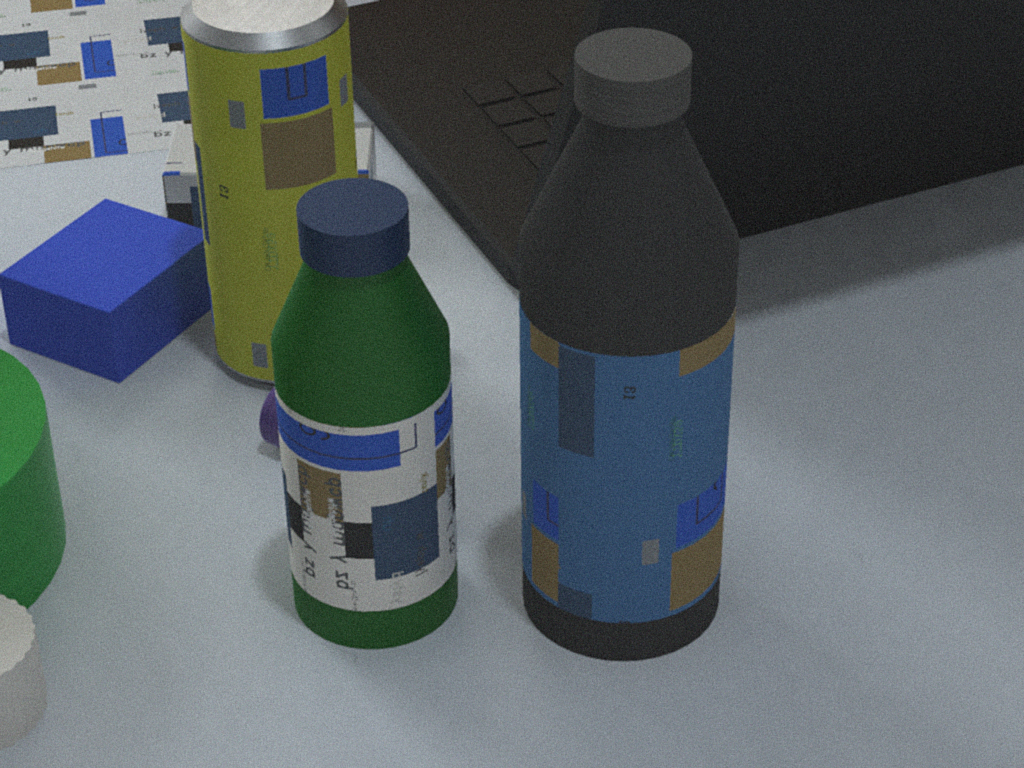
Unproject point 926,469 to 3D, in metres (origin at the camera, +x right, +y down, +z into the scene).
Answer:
(0.135, 0.028, 0.718)

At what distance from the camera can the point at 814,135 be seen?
79.0 centimetres

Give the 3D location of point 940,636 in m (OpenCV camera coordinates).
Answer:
(0.126, 0.075, 0.653)

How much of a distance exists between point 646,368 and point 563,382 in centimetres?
2.4

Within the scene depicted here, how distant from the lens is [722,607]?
0.66m

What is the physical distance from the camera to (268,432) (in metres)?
0.72

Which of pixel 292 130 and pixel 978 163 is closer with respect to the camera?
pixel 292 130

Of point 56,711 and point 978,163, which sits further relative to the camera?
point 978,163

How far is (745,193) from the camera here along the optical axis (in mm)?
806

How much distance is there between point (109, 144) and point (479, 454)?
0.847 ft

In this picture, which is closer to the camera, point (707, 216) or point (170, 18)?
point (707, 216)

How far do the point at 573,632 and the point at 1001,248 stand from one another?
27.5cm

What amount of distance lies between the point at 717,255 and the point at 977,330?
0.23 m

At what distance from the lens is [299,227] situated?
589 millimetres

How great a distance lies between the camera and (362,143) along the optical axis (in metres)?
0.84

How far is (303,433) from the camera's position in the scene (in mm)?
611

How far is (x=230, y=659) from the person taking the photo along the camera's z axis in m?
0.65
